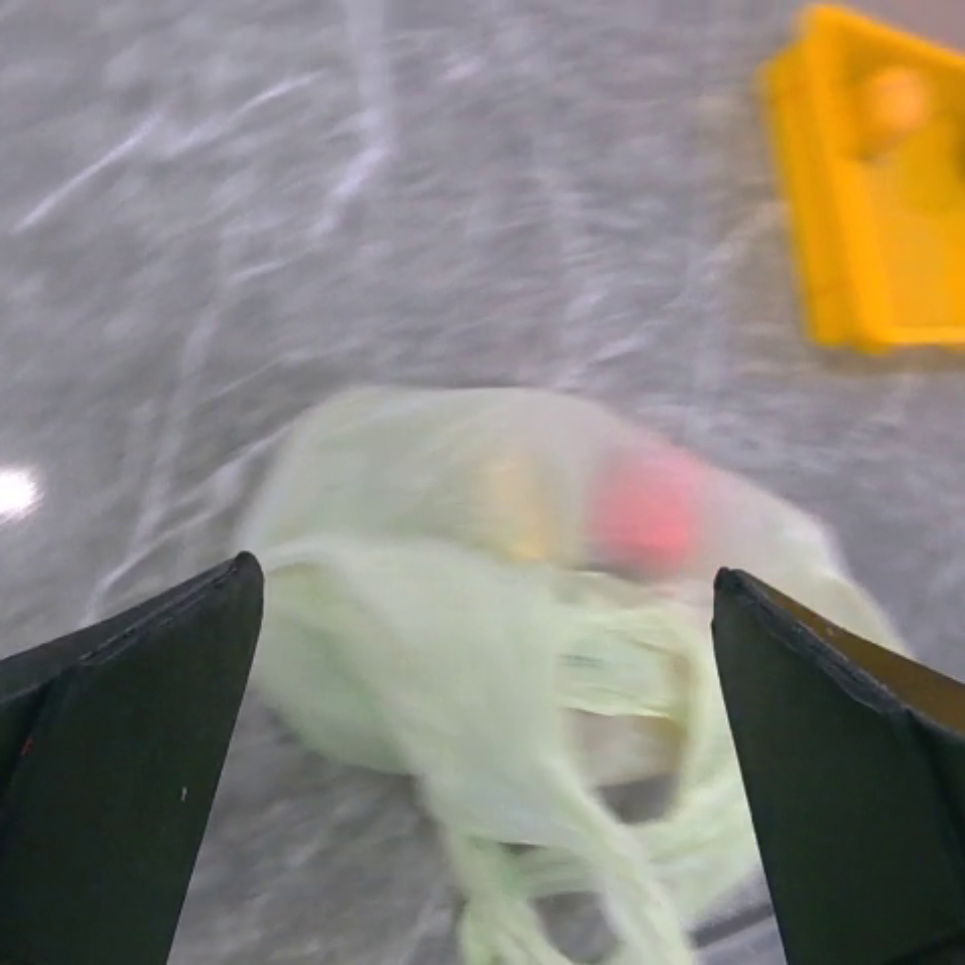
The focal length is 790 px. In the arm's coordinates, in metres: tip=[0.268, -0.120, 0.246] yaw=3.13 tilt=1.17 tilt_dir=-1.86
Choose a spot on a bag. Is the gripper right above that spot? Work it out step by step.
Bag: pixel (543, 624)
Where the gripper would land: (293, 607)
Error right in the picture ≈ 0.091 m
Error up in the picture ≈ -0.002 m
Picture right, in the arm's axes = (cos(yaw), sin(yaw)) = (cos(3.13), sin(3.13)) = (-1.000, 0.012)
Picture up, in the arm's axes = (-sin(yaw), cos(yaw)) = (-0.012, -1.000)
Move = error right * picture right + error up * picture up = 0.091 * (-1.000, 0.012) + (-0.002) * (-0.012, -1.000) = (-0.091, 0.003) m
Target = tip + move = (0.268, -0.120) + (-0.091, 0.003) = (0.177, -0.117) m
Distance to move = sqrt((-0.091)^2 + 0.003^2) = 0.091 m
Lined up (within 0.02 m)? 0.091 >= 0.02, so no
